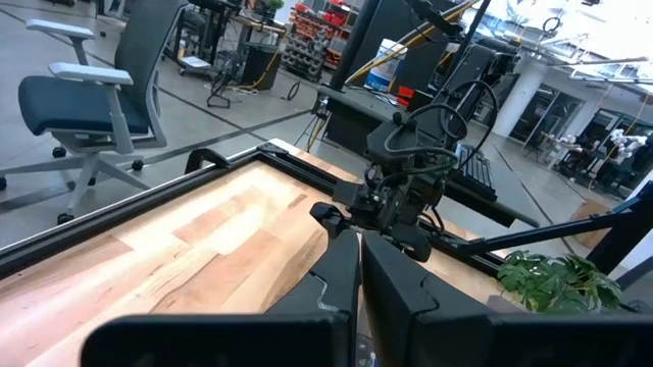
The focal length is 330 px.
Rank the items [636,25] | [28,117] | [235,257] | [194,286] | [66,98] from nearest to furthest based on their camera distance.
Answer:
[194,286] → [235,257] → [28,117] → [66,98] → [636,25]

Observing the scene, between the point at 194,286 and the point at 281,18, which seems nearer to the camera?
the point at 194,286

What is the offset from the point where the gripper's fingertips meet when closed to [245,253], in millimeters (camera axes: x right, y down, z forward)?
(-133, 78, 373)

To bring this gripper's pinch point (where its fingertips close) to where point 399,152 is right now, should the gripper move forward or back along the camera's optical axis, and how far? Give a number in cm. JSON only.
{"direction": "forward", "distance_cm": 31.1}

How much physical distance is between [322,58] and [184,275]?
4.891 meters

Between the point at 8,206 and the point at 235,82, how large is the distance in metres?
2.938

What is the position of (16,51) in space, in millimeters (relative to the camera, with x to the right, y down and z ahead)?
(-2666, -1154, 2798)

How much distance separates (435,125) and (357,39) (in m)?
0.704

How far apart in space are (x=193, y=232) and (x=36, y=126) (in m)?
1.252

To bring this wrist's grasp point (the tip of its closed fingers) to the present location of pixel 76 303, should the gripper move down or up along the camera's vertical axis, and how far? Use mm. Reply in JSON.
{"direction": "down", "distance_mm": 98}

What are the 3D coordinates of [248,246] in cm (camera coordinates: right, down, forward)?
(-12.2, 9.0, 49.8)

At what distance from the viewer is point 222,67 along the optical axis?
3.790 m

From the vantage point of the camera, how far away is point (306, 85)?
5374 mm

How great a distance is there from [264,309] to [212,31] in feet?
13.929

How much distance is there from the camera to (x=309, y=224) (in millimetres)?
607

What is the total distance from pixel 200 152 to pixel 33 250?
1.064 feet

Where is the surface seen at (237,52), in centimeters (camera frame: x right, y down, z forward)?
(-110.0, -160.2, 392.6)

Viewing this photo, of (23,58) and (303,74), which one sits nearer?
(23,58)

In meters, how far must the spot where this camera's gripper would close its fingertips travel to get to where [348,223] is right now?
0.380

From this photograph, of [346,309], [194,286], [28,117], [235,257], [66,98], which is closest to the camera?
[346,309]

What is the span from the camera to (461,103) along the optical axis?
0.539m

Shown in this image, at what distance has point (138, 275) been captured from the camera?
38.3cm

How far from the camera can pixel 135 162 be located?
1.957m

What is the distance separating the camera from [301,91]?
5.063 metres

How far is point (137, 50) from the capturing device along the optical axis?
150.1cm

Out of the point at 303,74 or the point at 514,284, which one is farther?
the point at 303,74

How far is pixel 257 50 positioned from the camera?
4.019 m
